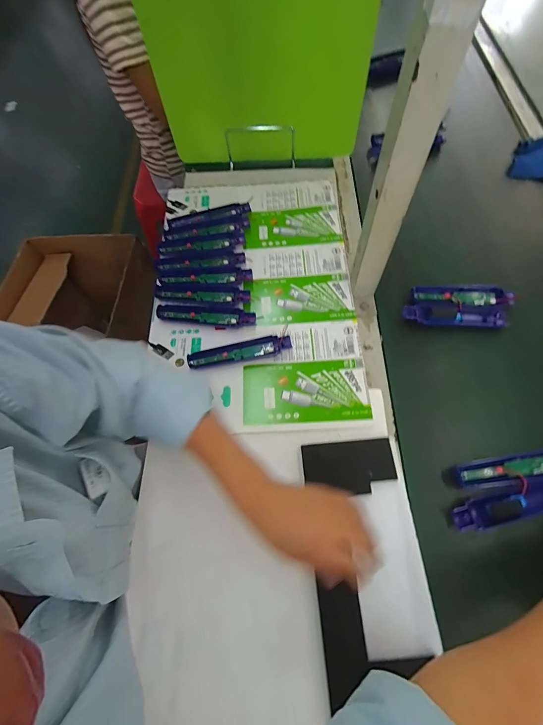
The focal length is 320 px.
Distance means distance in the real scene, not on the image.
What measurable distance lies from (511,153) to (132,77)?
878 millimetres

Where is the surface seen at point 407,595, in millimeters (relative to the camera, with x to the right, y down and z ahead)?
(173, 296, 404)

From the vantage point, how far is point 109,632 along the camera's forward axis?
28.1 centimetres

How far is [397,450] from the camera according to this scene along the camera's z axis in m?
0.475

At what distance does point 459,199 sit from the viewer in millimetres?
776

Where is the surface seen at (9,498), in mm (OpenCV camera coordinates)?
(-166, 86, 200)

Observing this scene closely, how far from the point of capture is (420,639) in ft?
1.218

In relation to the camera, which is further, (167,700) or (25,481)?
(167,700)

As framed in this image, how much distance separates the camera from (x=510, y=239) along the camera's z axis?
0.750m

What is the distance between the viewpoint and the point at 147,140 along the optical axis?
90.5 centimetres

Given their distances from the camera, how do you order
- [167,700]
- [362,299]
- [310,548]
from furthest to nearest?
1. [362,299]
2. [167,700]
3. [310,548]

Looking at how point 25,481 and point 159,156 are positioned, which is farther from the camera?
point 159,156

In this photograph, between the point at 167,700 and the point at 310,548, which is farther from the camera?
the point at 167,700

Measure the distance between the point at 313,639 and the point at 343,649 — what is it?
3.7 centimetres

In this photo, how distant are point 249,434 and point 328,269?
0.344 metres

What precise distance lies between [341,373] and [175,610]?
1.344 ft

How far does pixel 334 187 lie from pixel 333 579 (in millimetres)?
717

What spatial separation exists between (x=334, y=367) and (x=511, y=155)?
0.674 metres

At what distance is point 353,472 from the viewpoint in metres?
0.459

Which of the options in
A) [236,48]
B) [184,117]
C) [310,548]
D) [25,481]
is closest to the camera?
[25,481]

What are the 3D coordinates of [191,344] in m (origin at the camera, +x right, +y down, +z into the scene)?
(-0.140, -0.031, 0.556)

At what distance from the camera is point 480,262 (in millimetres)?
793

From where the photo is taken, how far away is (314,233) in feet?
2.102
